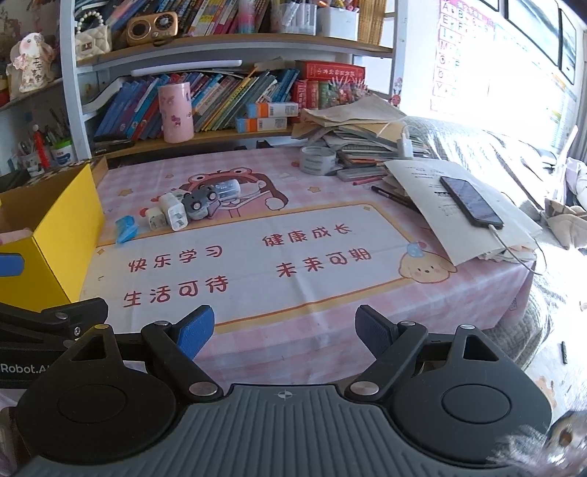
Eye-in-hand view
**Question:** the depth at the spot at <491, 189> (centimetres)? Just the number.
**Answer:** 47.0

**Question:** Compute the depth of the spot at <313, 348> in camera coordinates. [centimetres] Just the number.
**Answer:** 27.9

**Question:** Measure how far the spot at <348, 106> and the spot at <258, 128> are from each other. [centimetres] Just the number.
**Answer:** 26.5

**Question:** Roughly how far is the spot at <197, 23> from the spot at <184, 372> in the actual scene (centimetres)? Just the number.
**Answer:** 81.9

